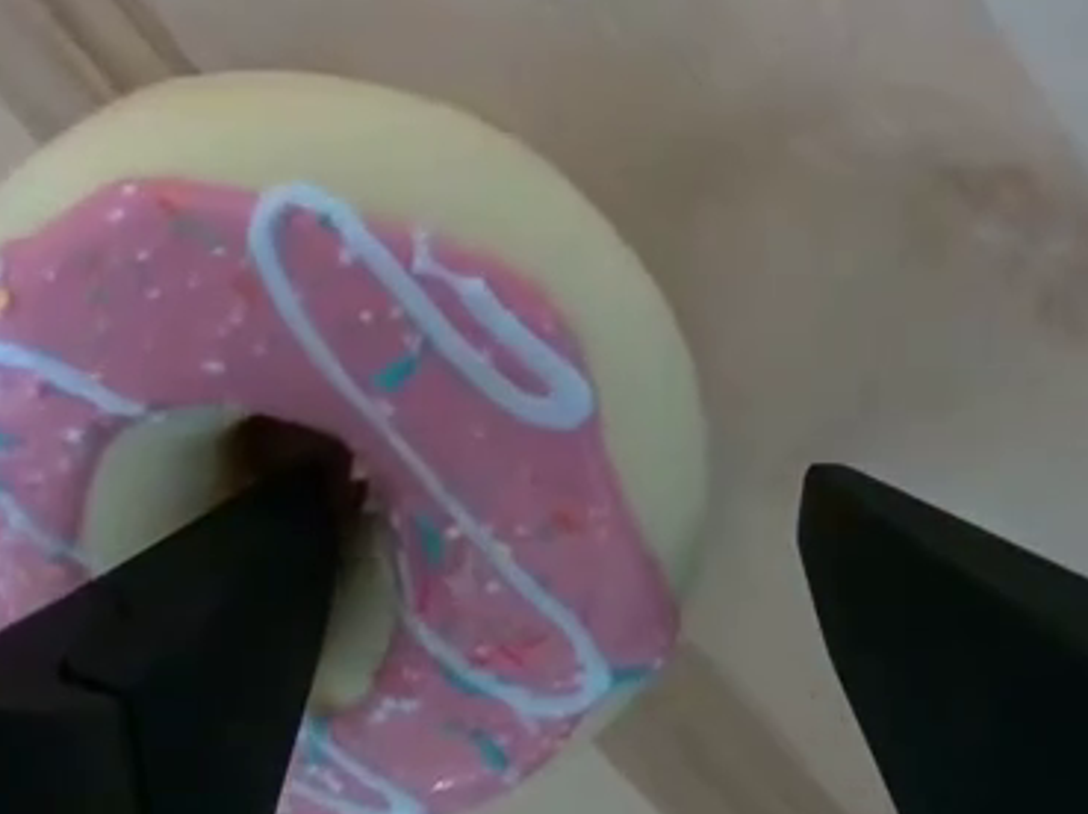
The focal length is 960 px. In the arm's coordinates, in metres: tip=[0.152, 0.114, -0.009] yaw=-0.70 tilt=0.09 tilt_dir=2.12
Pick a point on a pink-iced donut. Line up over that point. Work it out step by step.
Pink-iced donut: pixel (452, 446)
Going straight down, the gripper lands at: (573, 500)
Error right in the image: about -0.011 m
Error up in the image: about 0.017 m
Image right, in the arm's axes = (cos(yaw), sin(yaw)) = (cos(-0.70), sin(-0.70)) = (0.765, -0.644)
Image up, in the arm's axes = (-sin(yaw), cos(yaw)) = (0.644, 0.765)
Move = error right * image right + error up * image up = -0.011 * (0.765, -0.644) + 0.017 * (0.644, 0.765) = (0.003, 0.020) m
New position = tip + move = (0.152, 0.114) + (0.003, 0.020) = (0.155, 0.134) m
Length of the move = sqrt(0.003^2 + 0.020^2) = 0.02022 m
Lined up to begin with (within 0.02 m)? 0.02022 >= 0.02, so no
